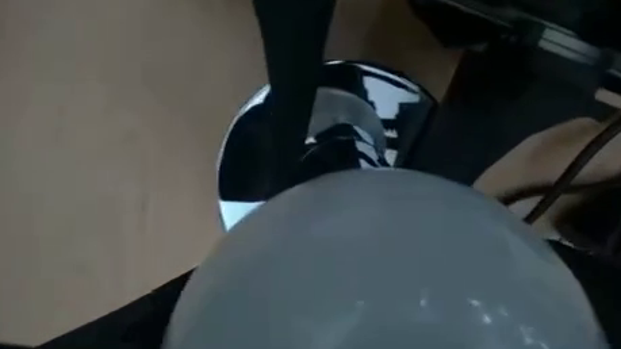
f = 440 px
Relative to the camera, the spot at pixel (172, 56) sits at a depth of 0.20m.
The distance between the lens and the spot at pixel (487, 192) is 0.22m.
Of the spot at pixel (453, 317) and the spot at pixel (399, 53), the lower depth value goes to the spot at pixel (453, 317).
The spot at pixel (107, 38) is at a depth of 0.20m.
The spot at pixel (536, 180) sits 0.22m from the camera.
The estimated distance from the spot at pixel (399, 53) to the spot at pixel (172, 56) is 0.10m.
